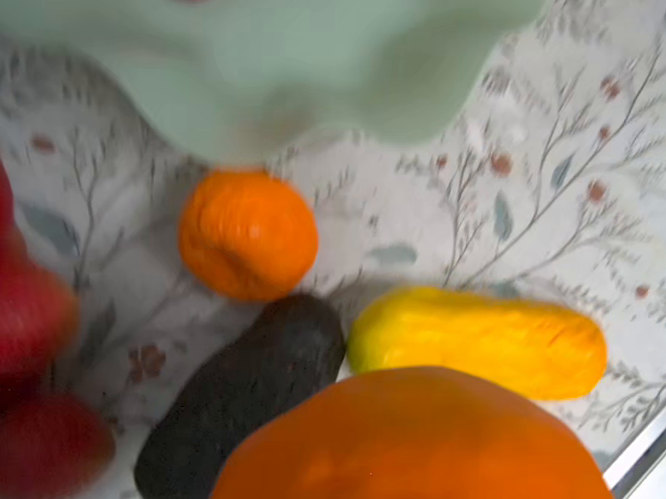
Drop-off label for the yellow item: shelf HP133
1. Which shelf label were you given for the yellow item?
Shelf HP133
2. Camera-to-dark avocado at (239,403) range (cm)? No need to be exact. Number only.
18
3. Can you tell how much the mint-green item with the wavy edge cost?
No, I can't tell its price from a photo.
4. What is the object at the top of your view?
A mint-green dish with a wavy edge
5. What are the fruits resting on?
A white surface with a plant pattern
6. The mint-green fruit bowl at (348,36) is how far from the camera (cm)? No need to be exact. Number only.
25
